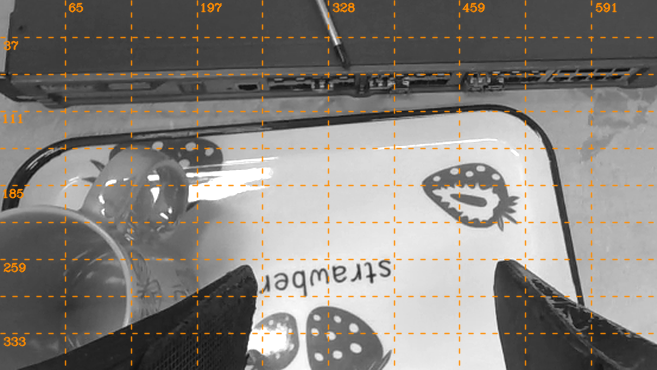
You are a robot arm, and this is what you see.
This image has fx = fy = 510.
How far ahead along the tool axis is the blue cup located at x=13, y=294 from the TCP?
Projected onto the approach axis, the distance from the fingertips to the blue cup located at x=13, y=294 comes to 4.8 cm.

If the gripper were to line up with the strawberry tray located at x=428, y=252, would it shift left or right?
From the hand's current position, the strawberry tray located at x=428, y=252 is to the right.

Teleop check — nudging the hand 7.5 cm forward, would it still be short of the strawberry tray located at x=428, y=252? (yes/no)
Yes

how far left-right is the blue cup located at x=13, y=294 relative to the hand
The TCP must translate sideways to align with the blue cup located at x=13, y=294, by 18.7 cm to the left.

